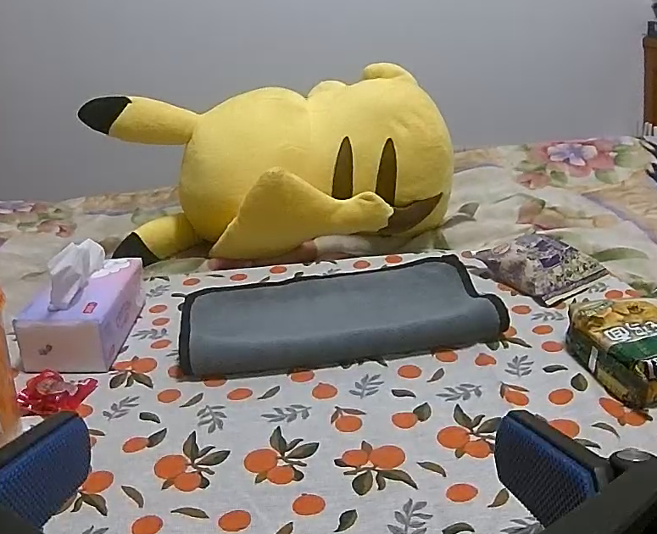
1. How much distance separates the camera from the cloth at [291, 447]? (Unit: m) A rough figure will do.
0.45 m.
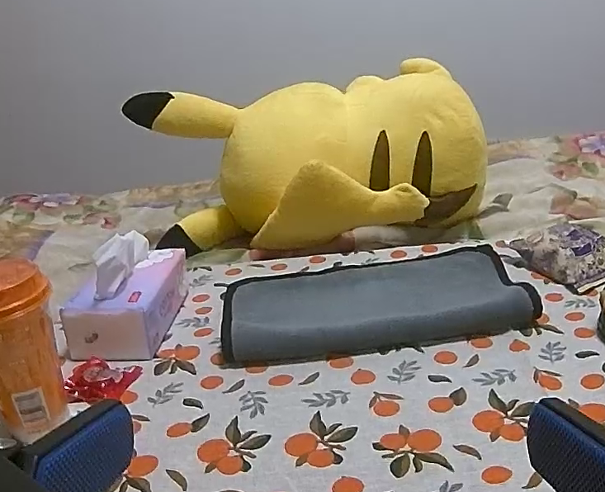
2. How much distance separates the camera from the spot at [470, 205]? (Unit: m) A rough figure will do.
0.88 m.
